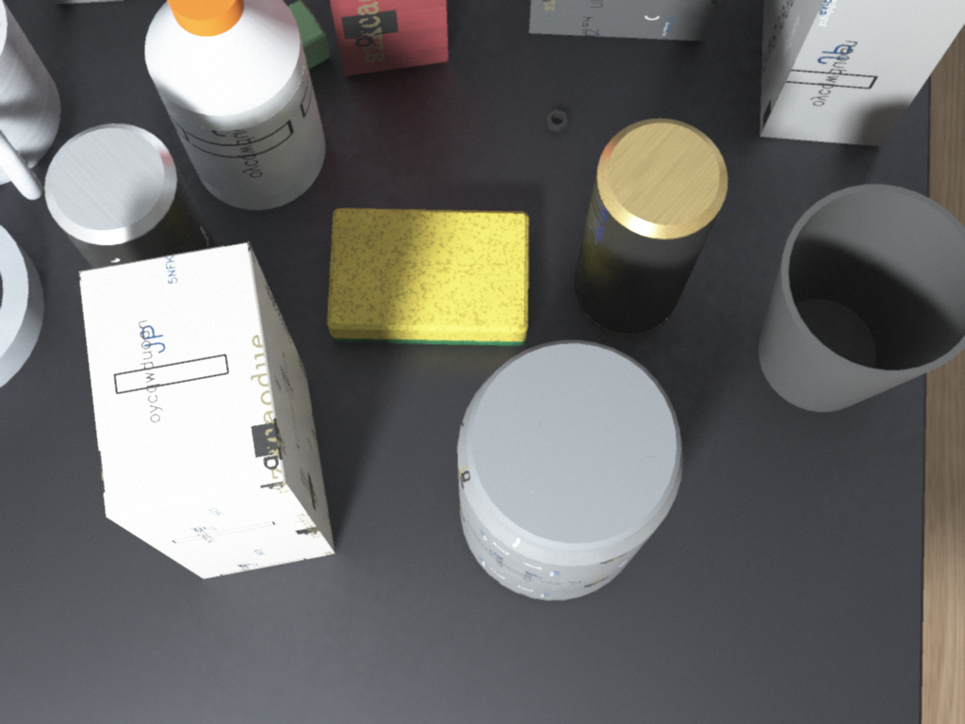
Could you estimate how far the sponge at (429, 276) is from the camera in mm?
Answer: Its depth is about 630 millimeters.
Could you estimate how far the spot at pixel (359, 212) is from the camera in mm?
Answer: Its depth is about 640 millimeters.
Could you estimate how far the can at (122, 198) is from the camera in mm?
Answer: Its depth is about 522 millimeters.
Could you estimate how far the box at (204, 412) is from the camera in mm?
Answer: Its depth is about 459 millimeters.
